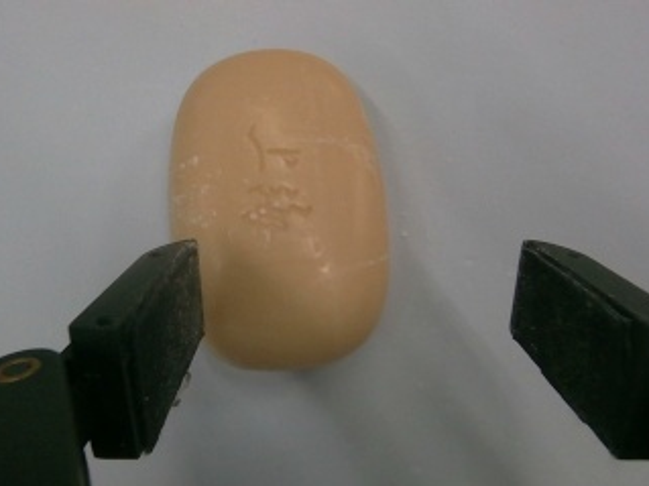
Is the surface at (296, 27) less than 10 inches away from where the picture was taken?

yes

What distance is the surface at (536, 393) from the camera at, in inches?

Depth: 4.9 inches.

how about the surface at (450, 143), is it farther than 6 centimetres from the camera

yes

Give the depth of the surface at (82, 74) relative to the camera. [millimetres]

Its depth is about 146 millimetres.

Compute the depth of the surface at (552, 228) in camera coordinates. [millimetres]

I'd say 136 millimetres.

